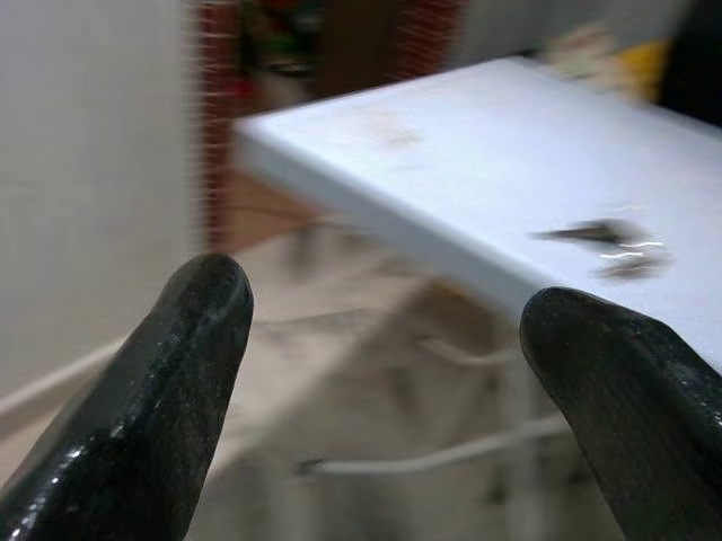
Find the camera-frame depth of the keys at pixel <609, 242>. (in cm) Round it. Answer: 36 centimetres
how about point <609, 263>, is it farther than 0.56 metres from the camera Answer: no
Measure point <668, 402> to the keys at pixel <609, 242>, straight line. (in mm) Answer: 340 millimetres
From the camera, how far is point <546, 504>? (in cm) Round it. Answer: 91 centimetres
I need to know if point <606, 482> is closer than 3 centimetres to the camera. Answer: no
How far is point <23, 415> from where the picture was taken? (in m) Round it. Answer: 0.83 metres
